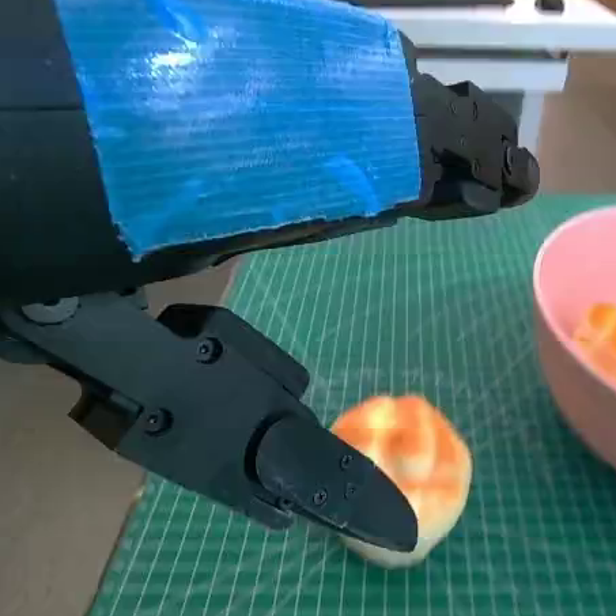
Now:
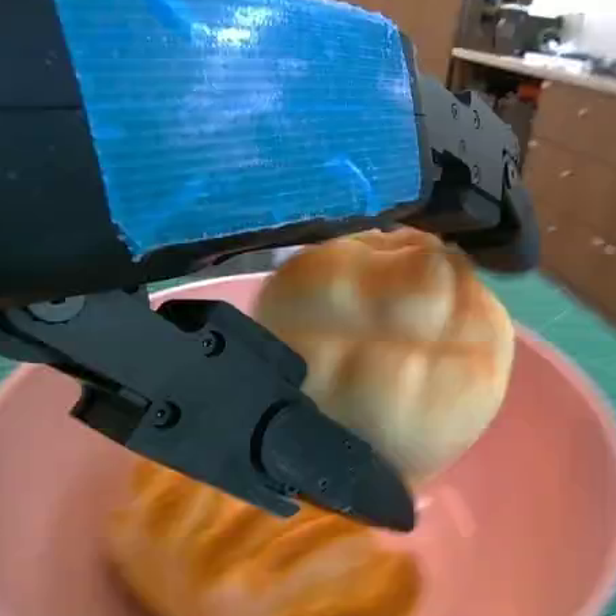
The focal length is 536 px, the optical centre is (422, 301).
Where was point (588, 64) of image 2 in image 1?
out of view
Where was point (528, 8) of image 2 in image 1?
out of view
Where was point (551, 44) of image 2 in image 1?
out of view
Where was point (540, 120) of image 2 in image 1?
out of view
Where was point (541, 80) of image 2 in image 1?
out of view
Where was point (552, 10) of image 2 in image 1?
out of view
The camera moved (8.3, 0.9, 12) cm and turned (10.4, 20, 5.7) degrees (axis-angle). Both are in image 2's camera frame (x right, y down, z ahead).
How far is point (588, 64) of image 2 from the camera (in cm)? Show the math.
Same point in image 1: out of view, so can't triangulate
Estimated depth: about 240.1 cm
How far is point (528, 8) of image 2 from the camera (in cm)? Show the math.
Same point in image 1: out of view, so can't triangulate
Estimated depth: about 307.0 cm
